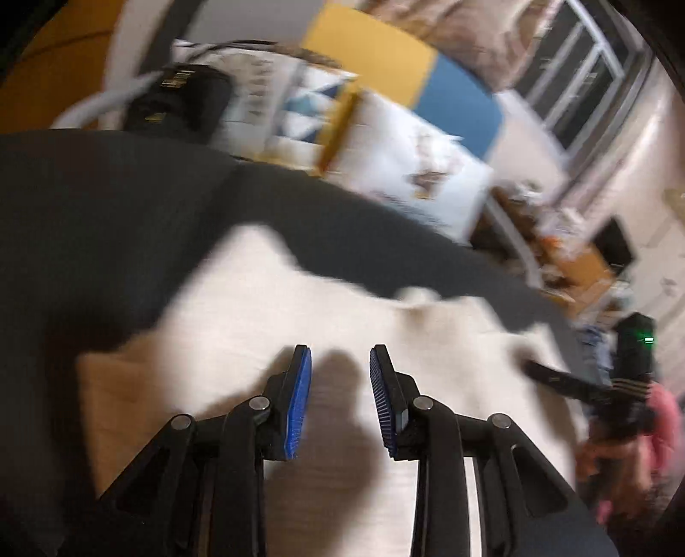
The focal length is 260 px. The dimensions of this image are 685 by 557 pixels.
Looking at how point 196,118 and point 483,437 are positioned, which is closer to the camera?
point 483,437

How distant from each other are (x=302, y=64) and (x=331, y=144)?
255mm

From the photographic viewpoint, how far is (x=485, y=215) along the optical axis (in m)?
1.24

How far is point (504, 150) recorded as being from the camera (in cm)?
101.9

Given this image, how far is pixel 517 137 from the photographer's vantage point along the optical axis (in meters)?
0.98

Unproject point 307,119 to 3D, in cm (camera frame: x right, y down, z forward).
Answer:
(-7.5, -41.4, 55.8)

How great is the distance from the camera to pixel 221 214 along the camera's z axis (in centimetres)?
20.5

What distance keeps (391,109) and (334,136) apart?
0.18 meters

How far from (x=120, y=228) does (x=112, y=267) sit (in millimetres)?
37

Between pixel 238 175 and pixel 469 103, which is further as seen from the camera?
pixel 469 103

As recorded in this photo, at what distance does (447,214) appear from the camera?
2.575 ft

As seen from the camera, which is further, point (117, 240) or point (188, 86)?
point (188, 86)

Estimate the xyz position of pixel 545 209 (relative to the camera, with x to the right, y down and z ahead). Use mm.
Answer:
(1361, -507, 1286)

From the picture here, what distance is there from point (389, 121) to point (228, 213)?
61.3cm

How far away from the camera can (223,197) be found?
0.717 feet

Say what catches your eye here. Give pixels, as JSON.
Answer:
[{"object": "dark table", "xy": [85, 206]}]

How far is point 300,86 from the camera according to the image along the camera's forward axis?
49.8 centimetres

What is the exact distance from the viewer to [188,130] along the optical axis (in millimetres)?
409
